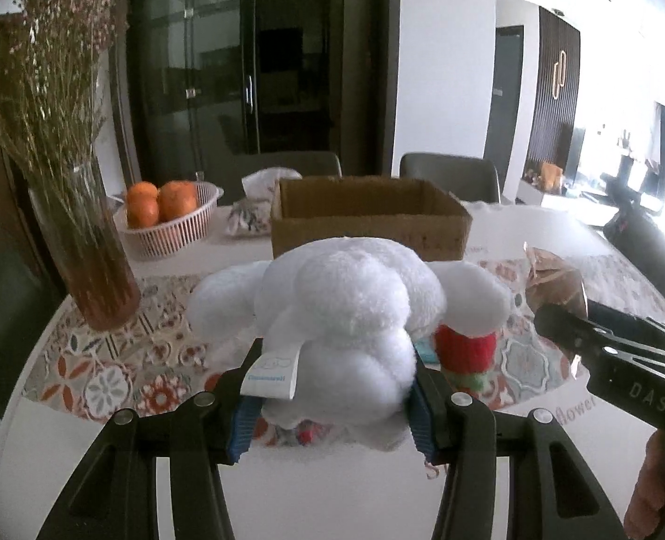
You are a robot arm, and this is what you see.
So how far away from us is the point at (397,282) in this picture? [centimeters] 9.9 cm from the camera.
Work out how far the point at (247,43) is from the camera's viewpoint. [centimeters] That's 109.7 cm.
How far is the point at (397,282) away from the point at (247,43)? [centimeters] Straight line: 160.5 cm.
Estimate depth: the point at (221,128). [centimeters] Close to 136.9 cm.
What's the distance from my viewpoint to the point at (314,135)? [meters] About 1.585 m from the camera.
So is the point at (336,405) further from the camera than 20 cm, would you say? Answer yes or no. No.
